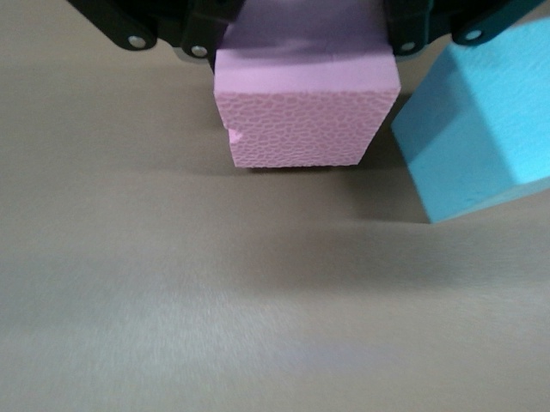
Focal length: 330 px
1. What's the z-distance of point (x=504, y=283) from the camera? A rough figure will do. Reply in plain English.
It's about 0.16 metres away.
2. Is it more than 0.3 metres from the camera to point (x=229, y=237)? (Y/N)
N
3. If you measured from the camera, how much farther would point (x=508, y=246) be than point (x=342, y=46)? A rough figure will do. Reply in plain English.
The gap is 0.05 metres.
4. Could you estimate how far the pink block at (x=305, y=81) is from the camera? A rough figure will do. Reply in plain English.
Around 0.11 metres.
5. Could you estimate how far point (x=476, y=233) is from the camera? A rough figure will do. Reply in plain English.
The camera is 0.17 metres from point (x=476, y=233).
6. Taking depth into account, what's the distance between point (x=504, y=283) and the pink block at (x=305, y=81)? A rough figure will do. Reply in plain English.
Straight line: 0.14 metres.
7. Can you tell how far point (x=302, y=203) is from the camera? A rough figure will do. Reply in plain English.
I'd say 0.17 metres.
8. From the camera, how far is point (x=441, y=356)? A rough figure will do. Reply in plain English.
Depth: 0.15 metres.
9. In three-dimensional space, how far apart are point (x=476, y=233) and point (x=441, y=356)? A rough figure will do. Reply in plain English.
My estimate is 0.06 metres.
